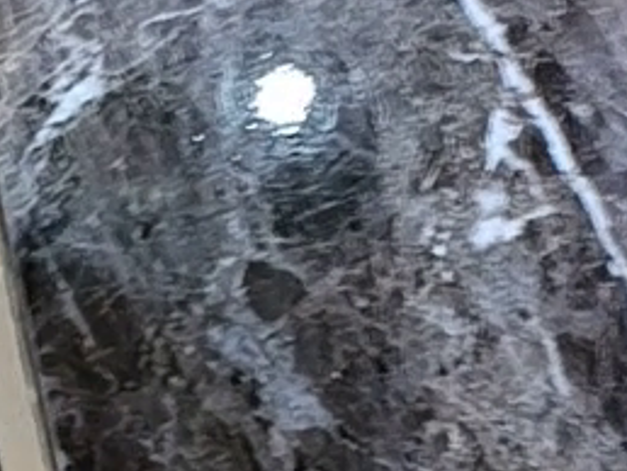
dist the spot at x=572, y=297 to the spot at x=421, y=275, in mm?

45mm

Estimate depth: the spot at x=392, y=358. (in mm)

222mm

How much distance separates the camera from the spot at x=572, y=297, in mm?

232mm

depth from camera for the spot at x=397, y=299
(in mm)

226mm

